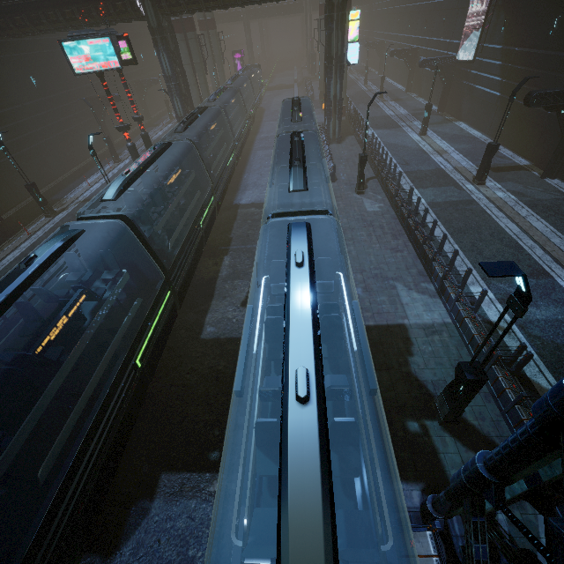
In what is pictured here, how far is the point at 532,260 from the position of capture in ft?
41.5

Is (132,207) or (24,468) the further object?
(132,207)

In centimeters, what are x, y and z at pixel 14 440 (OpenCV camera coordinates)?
(-512, 303, 540)

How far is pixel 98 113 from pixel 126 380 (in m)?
36.0

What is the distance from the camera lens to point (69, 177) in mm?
26938

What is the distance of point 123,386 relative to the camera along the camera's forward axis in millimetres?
8297

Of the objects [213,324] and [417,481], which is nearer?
[417,481]

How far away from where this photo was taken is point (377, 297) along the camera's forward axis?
11.9m

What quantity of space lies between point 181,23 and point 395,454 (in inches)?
1551

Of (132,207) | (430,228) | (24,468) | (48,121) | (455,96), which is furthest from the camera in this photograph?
(455,96)

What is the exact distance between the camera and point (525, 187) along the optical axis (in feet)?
57.3

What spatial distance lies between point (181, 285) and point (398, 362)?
9270 mm

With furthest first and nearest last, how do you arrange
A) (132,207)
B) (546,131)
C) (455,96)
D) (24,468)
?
(455,96) > (546,131) > (132,207) > (24,468)

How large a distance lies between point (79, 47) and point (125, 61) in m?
2.72

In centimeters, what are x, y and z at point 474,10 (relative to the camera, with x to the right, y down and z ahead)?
(1679, -2371, 2459)

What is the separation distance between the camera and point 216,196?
18016 millimetres

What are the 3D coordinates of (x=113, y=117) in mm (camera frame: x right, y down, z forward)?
(-21394, -20836, 35750)

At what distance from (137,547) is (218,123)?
23.4m

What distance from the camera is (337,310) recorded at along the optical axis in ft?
21.0

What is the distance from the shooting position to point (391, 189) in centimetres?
1728

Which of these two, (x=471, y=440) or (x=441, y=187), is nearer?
(x=471, y=440)

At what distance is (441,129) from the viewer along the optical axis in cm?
2678

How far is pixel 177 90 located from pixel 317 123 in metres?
15.6
